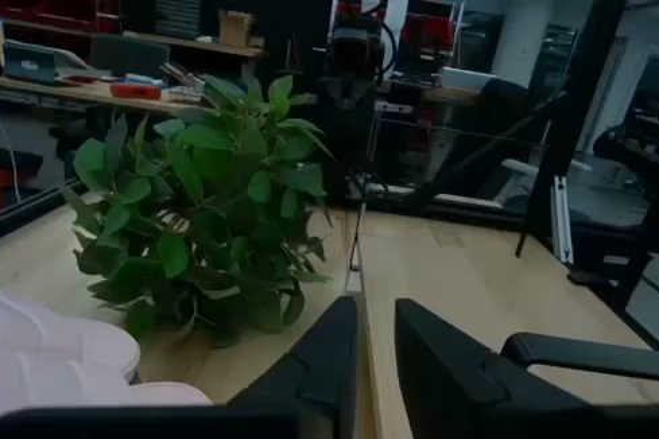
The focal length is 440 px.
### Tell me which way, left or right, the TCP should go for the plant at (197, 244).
left

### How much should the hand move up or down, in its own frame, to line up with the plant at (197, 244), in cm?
down: 5.5 cm

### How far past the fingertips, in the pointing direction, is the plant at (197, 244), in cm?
21.5 cm

